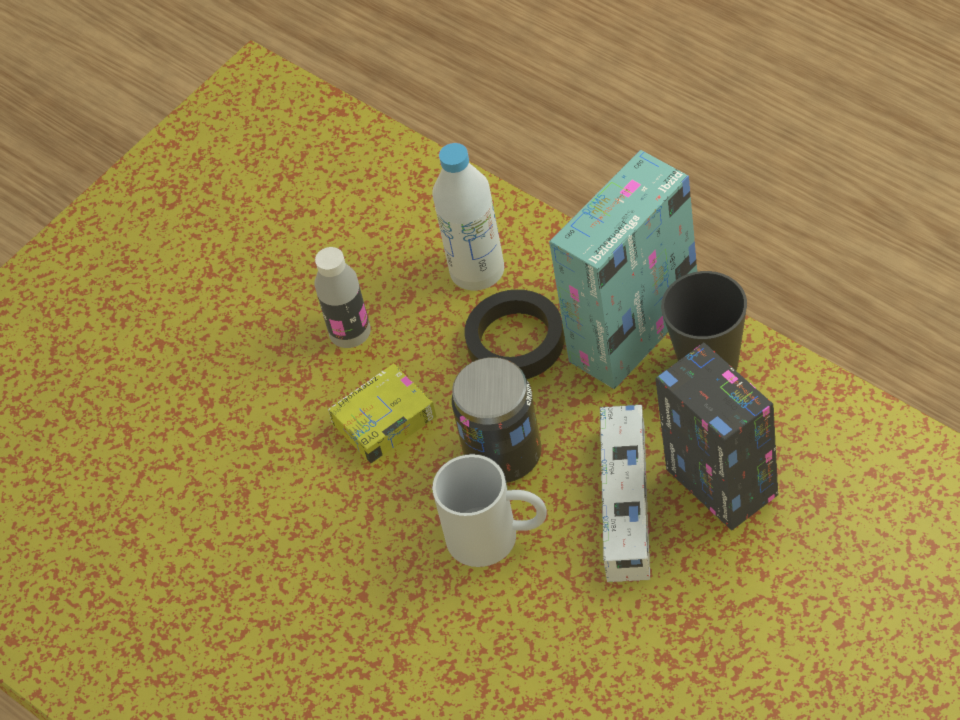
In this image, the depth of the box at (x=718, y=435) is roughly 8 feet.
In this image, the depth of the mug at (x=479, y=510) is roughly 8 feet.
In this image, the depth of the spot at pixel (x=730, y=458) is roughly 8 feet.
In this image, the depth of the spot at pixel (x=458, y=219) is roughly 9 feet.
In this image, the depth of the spot at pixel (x=99, y=352) is roughly 9 feet.
